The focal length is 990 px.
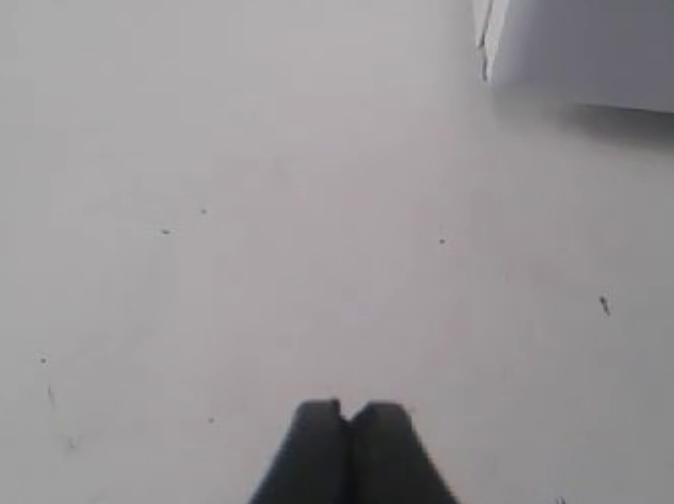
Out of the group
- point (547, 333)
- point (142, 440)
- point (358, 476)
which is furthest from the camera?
point (547, 333)

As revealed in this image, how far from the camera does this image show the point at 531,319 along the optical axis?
11.90 inches

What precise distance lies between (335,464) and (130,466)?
16.3 centimetres

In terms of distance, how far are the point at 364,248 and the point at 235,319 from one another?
0.05 meters

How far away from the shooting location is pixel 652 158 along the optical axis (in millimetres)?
367

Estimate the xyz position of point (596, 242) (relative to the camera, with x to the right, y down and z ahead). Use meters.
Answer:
(0.086, -0.003, 0.330)

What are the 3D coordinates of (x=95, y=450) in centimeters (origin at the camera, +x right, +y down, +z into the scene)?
(-6.1, 5.0, 25.3)

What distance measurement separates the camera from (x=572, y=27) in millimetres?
314

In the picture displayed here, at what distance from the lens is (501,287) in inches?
12.24

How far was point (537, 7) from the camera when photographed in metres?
0.31

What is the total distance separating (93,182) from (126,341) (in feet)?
0.23

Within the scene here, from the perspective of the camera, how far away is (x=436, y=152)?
0.36m

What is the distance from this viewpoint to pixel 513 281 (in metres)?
0.31

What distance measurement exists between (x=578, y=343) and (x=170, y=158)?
0.487 ft

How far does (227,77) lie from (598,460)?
7.84 inches

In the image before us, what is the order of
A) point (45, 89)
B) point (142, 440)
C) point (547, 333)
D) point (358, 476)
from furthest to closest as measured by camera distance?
point (45, 89), point (547, 333), point (142, 440), point (358, 476)

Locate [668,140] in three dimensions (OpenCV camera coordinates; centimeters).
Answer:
(12.6, -4.3, 37.6)

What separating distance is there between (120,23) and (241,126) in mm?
82

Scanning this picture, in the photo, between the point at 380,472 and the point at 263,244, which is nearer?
the point at 380,472

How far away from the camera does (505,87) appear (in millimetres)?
340

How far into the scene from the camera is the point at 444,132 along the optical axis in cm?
36.7

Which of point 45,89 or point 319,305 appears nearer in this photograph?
point 319,305

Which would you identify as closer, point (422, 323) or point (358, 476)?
point (358, 476)
